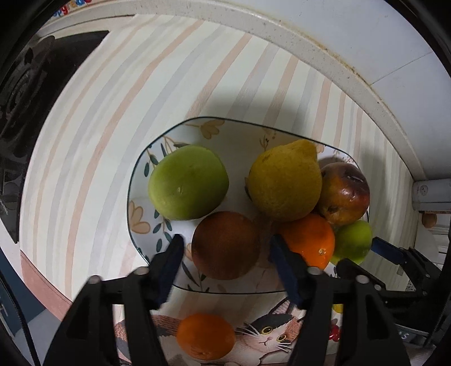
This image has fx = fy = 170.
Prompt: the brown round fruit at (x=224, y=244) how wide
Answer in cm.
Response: 4.6

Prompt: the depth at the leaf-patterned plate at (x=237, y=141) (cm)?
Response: 15.7

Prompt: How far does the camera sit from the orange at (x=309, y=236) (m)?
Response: 0.124

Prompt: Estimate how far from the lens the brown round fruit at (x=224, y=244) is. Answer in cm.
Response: 10.6

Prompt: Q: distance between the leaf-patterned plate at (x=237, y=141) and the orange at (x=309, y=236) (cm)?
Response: 10.5

